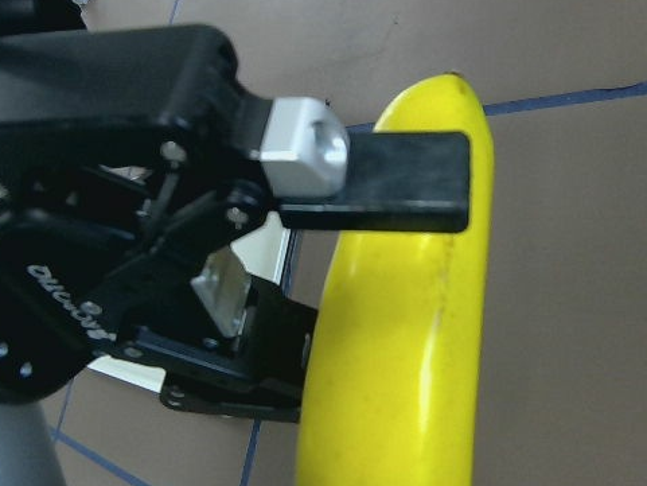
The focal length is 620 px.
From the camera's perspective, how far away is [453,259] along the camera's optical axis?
0.457 ft

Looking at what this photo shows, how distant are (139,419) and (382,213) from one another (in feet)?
2.25

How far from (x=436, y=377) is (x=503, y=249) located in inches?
13.72

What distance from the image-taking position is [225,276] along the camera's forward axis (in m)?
0.17

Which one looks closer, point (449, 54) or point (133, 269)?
point (133, 269)

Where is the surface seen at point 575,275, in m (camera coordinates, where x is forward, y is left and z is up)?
(0.418, -0.169, -0.022)

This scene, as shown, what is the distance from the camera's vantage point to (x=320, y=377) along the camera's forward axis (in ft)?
0.46

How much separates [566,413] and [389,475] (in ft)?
1.03

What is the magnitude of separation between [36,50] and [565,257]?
0.38m

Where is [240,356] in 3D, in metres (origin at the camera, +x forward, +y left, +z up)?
(0.179, 0.024, -0.032)

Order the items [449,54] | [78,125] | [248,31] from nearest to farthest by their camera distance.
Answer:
[78,125] < [449,54] < [248,31]

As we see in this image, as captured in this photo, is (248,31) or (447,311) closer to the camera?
(447,311)

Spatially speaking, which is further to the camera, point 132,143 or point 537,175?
point 537,175

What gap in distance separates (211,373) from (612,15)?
413mm

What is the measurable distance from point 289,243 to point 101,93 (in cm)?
51.5

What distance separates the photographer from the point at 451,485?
12.9 centimetres

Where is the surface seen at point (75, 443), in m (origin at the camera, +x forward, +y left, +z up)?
(0.818, 0.320, -0.259)

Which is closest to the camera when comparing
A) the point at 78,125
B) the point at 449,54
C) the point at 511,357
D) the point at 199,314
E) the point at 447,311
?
the point at 78,125

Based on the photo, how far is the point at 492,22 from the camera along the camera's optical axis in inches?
20.50

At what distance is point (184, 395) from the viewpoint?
205mm

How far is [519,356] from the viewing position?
1.416 ft

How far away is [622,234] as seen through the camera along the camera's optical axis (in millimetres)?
403

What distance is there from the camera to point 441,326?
13.4 centimetres
